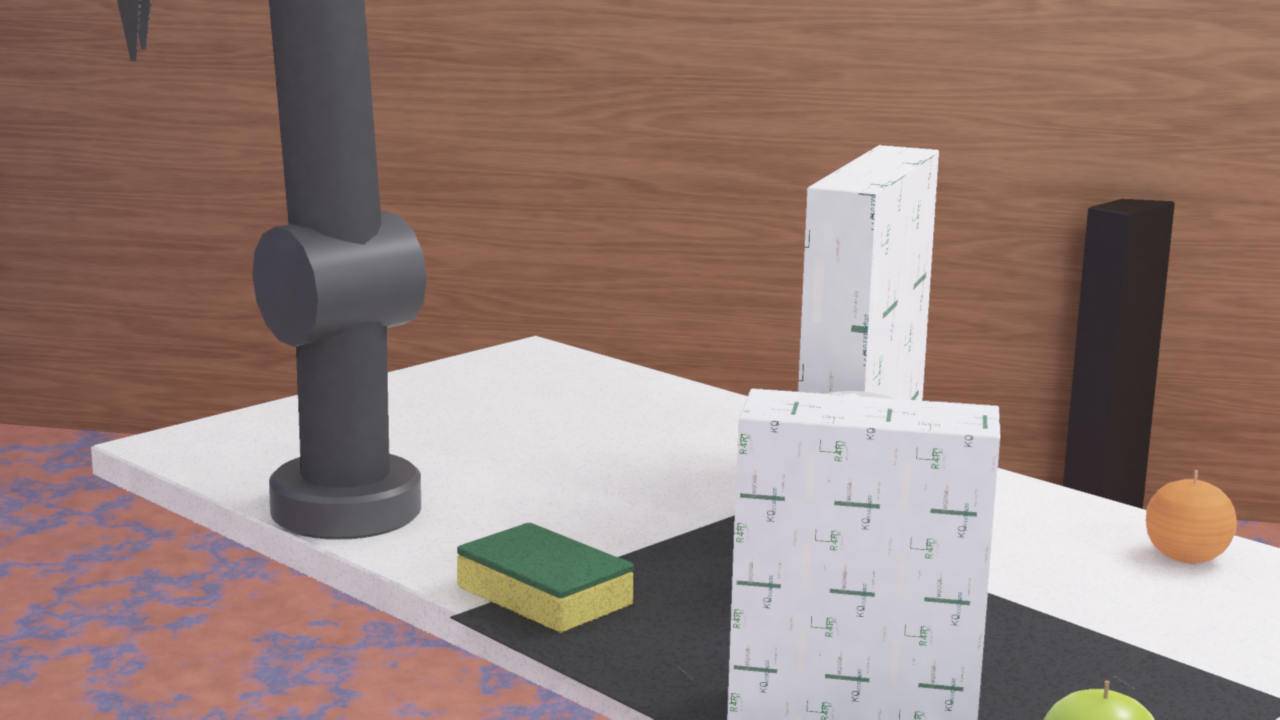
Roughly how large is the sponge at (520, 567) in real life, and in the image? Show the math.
Physical size ≈ 12.6 cm
Edges: (462, 544), (621, 608)
Size in the image = √((621 − 462)² + (608 − 544)²) = 171 px
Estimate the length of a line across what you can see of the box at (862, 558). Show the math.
Physical size ≈ 14.8 cm
Edges: (734, 554), (989, 563)
Size in the image = √((989 − 734)² + (563 − 554)²) = 255 px
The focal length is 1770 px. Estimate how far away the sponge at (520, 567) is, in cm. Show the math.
Depth = focal length × physical size / size in the image = 1770 × 12.6 / 171 = 130.4 cm
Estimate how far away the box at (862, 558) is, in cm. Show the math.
Depth = focal length × physical size / size in the image = 1770 × 14.8 / 255 = 102.7 cm
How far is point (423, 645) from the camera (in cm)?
318.4
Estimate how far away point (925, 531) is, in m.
1.026
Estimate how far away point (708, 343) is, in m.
3.962
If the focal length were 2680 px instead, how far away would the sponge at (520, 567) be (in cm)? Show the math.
Depth = focal length × physical size / size in the image = 2680 × 12.6 / 171 = 197.5 cm
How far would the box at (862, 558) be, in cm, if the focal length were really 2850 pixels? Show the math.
Depth = focal length × physical size / size in the image = 2850 × 14.8 / 255 = 165.4 cm
